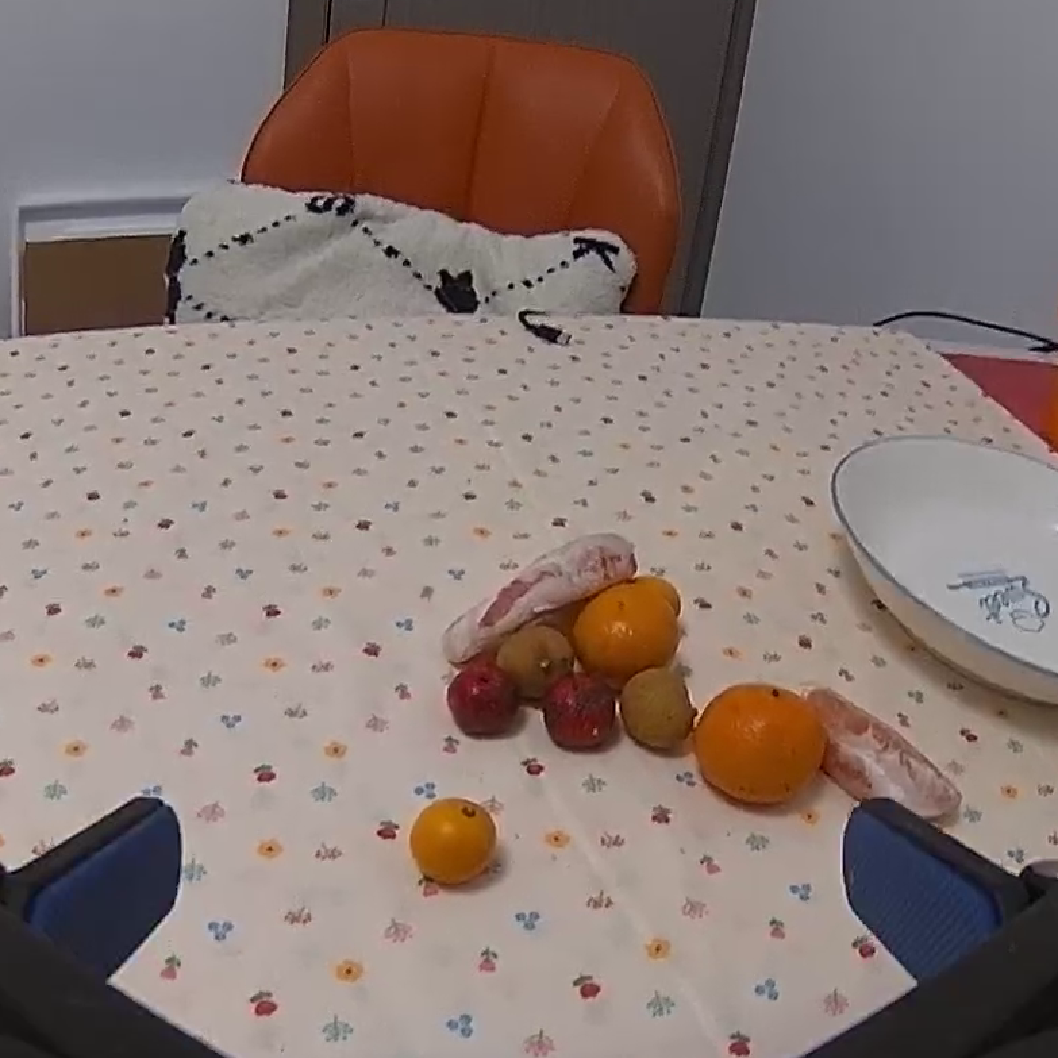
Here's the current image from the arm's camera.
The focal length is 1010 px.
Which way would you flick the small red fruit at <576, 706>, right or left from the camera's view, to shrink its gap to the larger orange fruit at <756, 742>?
Right.
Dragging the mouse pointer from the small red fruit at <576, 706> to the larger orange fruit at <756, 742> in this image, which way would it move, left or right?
Right.
